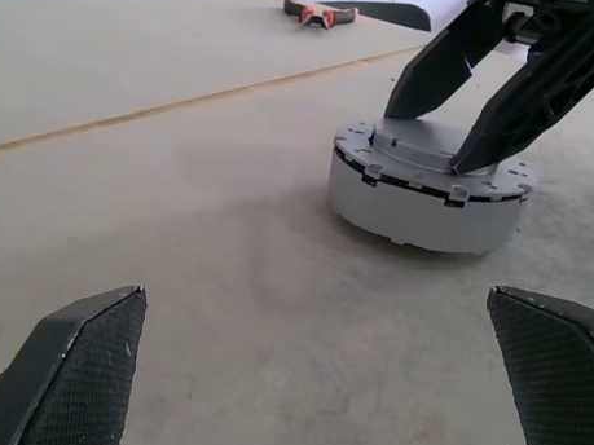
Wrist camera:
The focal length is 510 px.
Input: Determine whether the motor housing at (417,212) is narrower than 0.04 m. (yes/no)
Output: No
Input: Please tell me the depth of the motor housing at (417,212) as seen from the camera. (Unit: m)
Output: 0.22 m.
